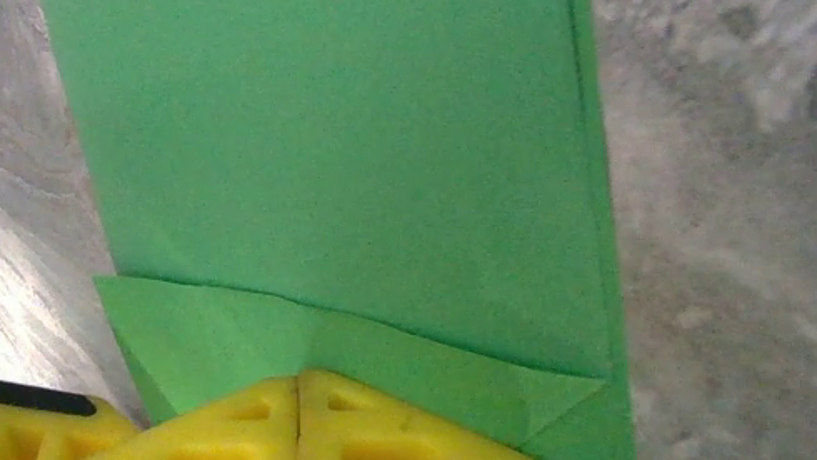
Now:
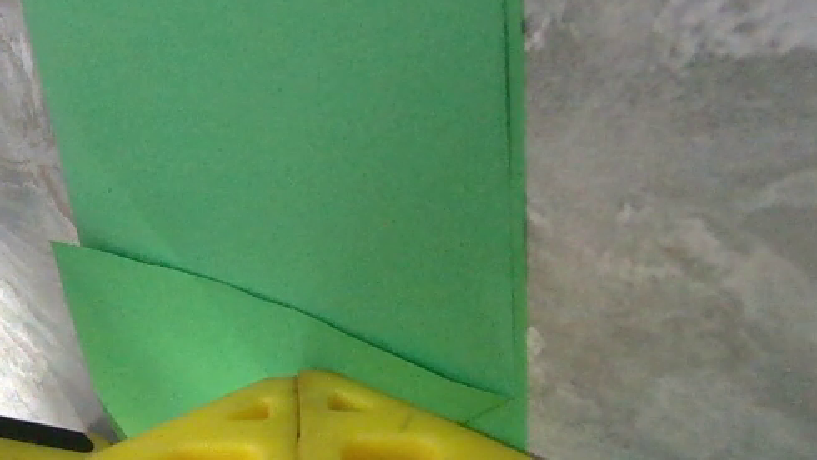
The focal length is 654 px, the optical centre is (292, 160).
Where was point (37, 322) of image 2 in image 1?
[69, 338]
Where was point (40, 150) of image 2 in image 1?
[85, 162]
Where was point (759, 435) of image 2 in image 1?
out of view
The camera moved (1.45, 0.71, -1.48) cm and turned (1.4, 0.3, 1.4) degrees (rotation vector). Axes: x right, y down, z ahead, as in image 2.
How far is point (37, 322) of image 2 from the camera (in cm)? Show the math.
In image 1: (69, 338)
Lens distortion: small
Without the rotation = (69, 338) rotated by (-1.4, -0.3, -1.4) degrees = (68, 361)
Shift in y = 361 - 322 = 39 px
Pixels from centre = 361 - 160 = 201 px
Depth = (focal length * move down - pixels from centre * move ahead) / shift = (654 * 0.71 - 201 * (-1.48)) / 39 = (464.34 - (-297.48)) / 39 = 761.82 / 39 = 19.5 cm
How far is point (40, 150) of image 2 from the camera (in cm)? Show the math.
In image 1: (85, 162)
Lens distortion: small
Without the rotation = (85, 162) rotated by (-1.4, -0.3, -1.4) degrees = (81, 183)
Shift in x = 81 - 40 = 41 px
Pixels from centre = 81 - 292 = -211 px
Depth = (focal length * move right - pixels from centre * move ahead) / shift = (654 * 1.45 - (-211) * (-1.48)) / 41 = (948.3 - 312.28) / 41 = 636.02 / 41 = 15.5 cm
